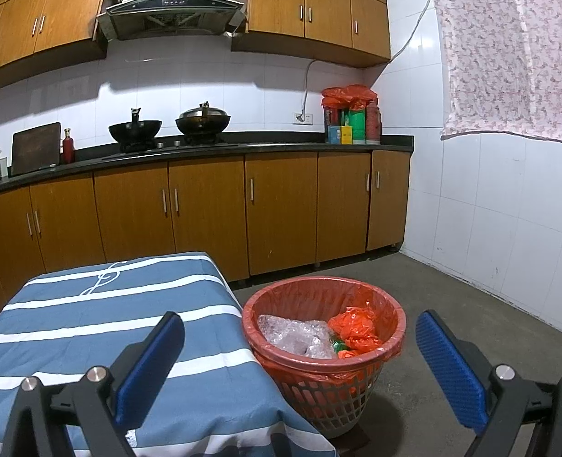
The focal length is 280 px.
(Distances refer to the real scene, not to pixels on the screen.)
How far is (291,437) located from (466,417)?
30.6cm

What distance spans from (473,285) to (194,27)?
2.381 metres

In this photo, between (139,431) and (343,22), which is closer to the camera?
(139,431)

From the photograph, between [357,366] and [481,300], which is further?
[481,300]

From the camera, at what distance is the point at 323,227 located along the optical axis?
64.12 inches

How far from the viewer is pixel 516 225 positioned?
3.593ft

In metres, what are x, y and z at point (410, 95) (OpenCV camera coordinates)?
(0.884, -0.936, 1.649)

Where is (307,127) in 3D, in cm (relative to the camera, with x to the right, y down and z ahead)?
(18.8, -75.6, 201.8)

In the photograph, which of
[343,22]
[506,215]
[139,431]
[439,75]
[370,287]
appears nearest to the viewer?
[139,431]

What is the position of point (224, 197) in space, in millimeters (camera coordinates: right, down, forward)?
(-279, -152, 1361)

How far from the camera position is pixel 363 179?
5.393ft

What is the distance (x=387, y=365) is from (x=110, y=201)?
137.1cm

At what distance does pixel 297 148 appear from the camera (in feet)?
4.690

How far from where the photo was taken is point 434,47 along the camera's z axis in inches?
53.70

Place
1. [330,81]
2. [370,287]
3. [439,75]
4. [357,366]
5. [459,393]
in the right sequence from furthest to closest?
[330,81] > [439,75] > [370,287] > [357,366] > [459,393]

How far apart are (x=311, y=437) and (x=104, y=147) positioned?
1.866m

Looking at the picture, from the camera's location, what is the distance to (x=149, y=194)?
1.214m

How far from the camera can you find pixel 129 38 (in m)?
1.343

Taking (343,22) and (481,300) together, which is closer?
(481,300)

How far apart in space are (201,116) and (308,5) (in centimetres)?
103.9

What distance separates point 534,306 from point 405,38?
6.385 feet

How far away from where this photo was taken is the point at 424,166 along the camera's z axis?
5.450 ft

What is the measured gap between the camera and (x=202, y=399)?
10.77 inches
